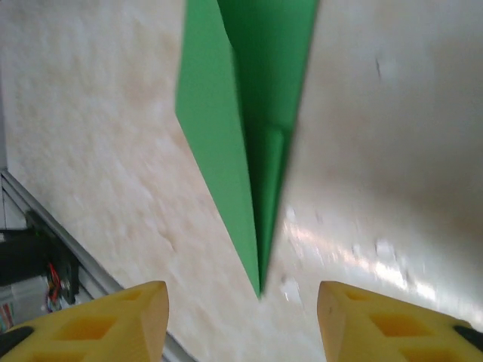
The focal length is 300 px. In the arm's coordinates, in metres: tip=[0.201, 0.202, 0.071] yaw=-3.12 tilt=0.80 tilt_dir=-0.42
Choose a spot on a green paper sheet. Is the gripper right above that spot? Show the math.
Green paper sheet: at (237, 98)
Going straight down, the gripper lands at: (334, 245)
Gap right in the picture: about -0.059 m
Gap up in the picture: about 0.072 m
Picture right, in the arm's axes = (cos(yaw), sin(yaw)) = (cos(-3.12), sin(-3.12)) = (-1.000, -0.022)
Picture up, in the arm's axes = (-sin(yaw), cos(yaw)) = (0.022, -1.000)
Move = gap right * picture right + gap up * picture up = -0.059 * (-1.000, -0.022) + 0.072 * (0.022, -1.000) = (0.061, -0.071) m
Goal = tip + move = (0.201, 0.202) + (0.061, -0.071) = (0.262, 0.131) m
Length of the move = sqrt(0.061^2 + (-0.071)^2) = 0.094 m
Lined up (within 0.02 m)? 0.094 >= 0.02, so no
